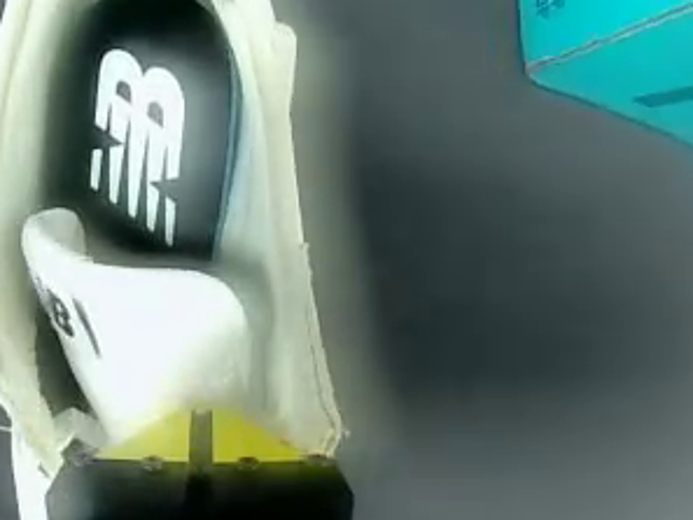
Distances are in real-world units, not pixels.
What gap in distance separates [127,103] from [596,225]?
0.215 meters

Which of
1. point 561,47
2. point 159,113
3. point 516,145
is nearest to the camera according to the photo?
point 159,113

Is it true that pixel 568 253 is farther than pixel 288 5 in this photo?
Yes

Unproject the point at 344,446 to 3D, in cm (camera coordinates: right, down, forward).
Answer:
(0.2, 8.3, 21.1)

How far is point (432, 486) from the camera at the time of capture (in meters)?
0.226

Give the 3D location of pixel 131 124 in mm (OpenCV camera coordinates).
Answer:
(-66, -43, 139)

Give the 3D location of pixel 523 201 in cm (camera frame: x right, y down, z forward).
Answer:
(8.2, -2.4, 21.2)

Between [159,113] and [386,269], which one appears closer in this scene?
[159,113]

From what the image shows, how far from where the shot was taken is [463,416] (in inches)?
8.75

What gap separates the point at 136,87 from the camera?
13.7 centimetres

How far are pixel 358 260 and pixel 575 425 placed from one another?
6.34 inches

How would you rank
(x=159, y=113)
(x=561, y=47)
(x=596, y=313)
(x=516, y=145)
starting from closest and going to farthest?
(x=159, y=113), (x=561, y=47), (x=516, y=145), (x=596, y=313)

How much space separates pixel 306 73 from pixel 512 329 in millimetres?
145

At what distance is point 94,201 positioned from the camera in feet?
0.463

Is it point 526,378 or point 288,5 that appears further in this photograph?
point 526,378

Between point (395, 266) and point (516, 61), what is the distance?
0.108m

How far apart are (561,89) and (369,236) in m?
0.116

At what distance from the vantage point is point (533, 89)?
0.206 meters

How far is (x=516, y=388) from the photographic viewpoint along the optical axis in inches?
8.94

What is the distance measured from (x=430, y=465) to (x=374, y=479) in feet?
0.092

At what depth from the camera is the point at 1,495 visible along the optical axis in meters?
0.181

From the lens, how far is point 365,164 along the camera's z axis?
0.194 m

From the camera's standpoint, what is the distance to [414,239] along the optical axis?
20.3cm
